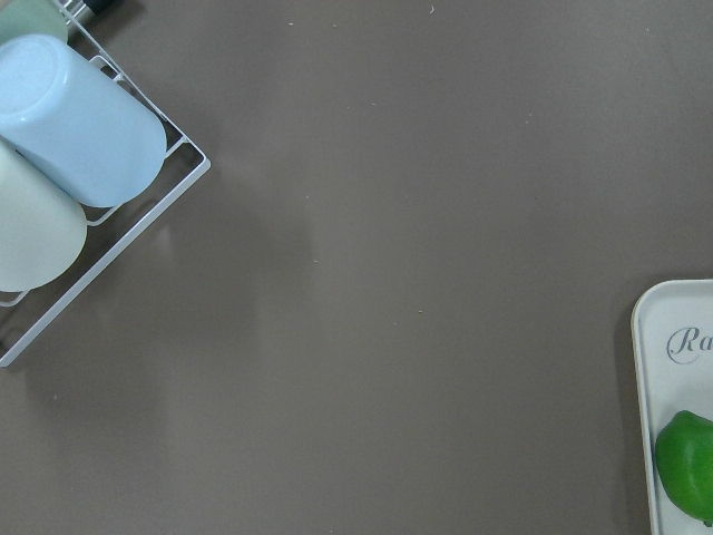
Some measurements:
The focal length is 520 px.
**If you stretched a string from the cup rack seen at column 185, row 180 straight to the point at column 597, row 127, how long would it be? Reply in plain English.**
It comes to 32.7 cm.

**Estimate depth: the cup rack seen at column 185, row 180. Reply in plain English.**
That's 39.9 cm.

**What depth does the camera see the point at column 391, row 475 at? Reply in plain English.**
Roughly 37.1 cm from the viewpoint.

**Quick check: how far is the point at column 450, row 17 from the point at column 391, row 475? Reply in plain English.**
Best guess: 36.1 cm.

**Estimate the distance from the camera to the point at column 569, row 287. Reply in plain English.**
It's 39.0 cm away.

